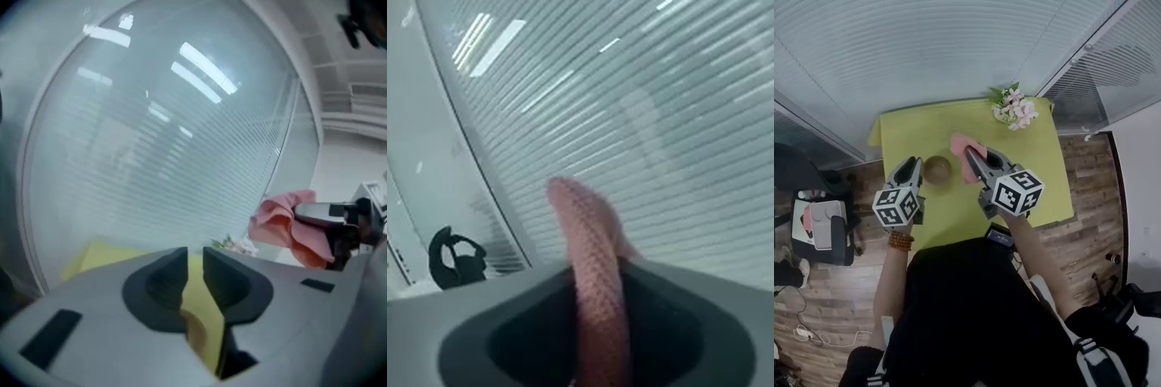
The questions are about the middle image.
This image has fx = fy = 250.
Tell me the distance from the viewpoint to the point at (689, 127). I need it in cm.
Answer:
36.6 cm
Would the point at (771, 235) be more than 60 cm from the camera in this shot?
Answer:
no
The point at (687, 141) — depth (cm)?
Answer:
37.8 cm
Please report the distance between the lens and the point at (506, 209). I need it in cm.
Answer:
73.5 cm
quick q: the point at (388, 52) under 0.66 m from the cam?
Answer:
no
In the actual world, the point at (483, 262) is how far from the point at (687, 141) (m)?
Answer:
0.678 m
